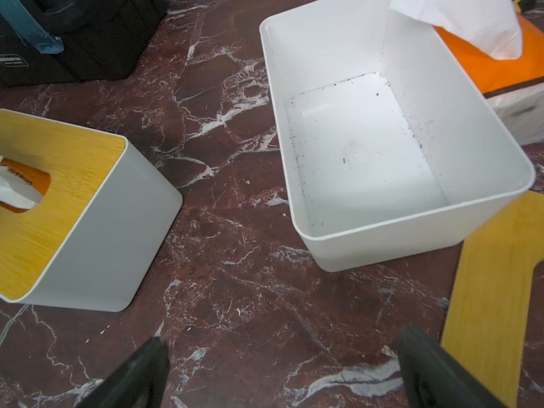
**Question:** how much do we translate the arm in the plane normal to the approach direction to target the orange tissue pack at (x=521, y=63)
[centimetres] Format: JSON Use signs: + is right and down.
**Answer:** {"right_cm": 16.4, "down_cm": -7.6}

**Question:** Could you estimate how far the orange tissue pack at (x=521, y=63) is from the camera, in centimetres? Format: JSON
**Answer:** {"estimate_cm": 18.6}

